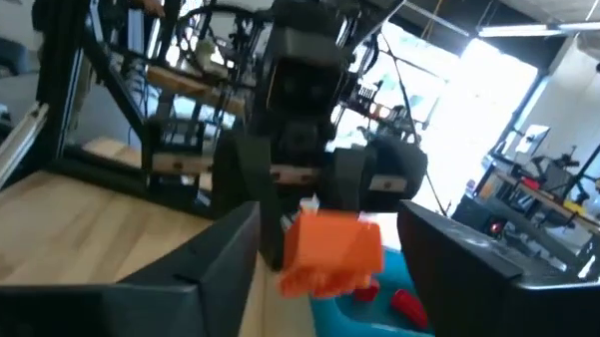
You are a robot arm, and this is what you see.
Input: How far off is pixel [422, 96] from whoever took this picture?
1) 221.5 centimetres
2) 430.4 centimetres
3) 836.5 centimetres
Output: 2
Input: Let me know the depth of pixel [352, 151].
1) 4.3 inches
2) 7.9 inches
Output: 2
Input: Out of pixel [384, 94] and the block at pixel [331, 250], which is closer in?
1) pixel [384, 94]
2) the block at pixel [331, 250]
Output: 2
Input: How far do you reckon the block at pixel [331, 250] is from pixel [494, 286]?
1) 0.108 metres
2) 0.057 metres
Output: 2
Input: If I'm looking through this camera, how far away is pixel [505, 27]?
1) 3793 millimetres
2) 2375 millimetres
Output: 1
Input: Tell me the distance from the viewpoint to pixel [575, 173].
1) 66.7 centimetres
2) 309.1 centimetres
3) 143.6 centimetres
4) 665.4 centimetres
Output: 2
